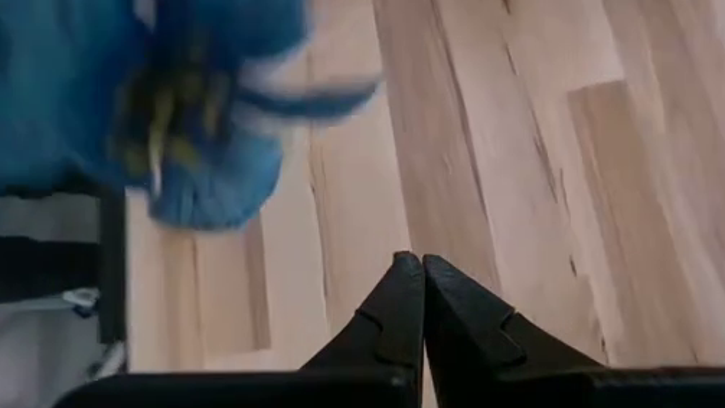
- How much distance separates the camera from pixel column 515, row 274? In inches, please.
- 9.5 inches
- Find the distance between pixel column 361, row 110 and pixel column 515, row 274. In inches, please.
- 5.2 inches
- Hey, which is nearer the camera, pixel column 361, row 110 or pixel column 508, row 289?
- Pixel column 508, row 289
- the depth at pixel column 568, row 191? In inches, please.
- 9.6 inches
